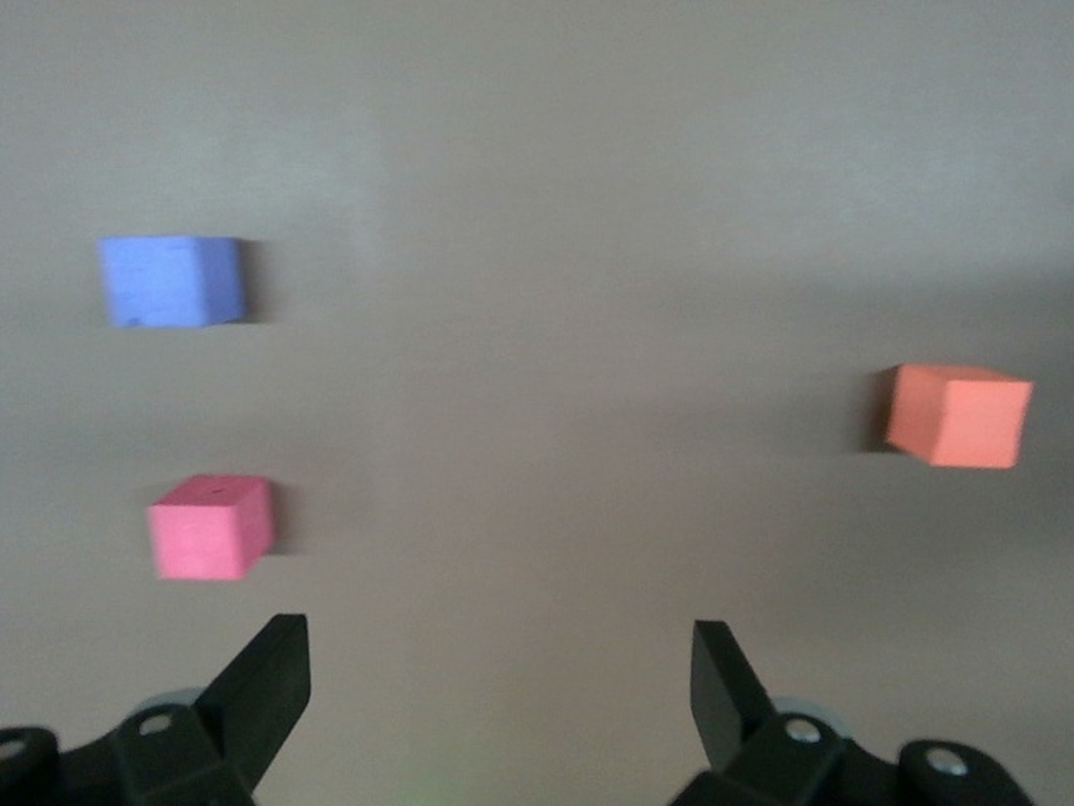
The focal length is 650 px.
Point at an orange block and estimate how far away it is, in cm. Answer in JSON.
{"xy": [959, 415], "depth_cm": 44.8}
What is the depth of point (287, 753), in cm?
59.3
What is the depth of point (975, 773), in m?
0.093
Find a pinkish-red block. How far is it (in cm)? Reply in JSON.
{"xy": [210, 526], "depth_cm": 46.8}
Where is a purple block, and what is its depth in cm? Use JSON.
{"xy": [172, 281], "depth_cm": 42.4}
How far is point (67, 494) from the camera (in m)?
0.524
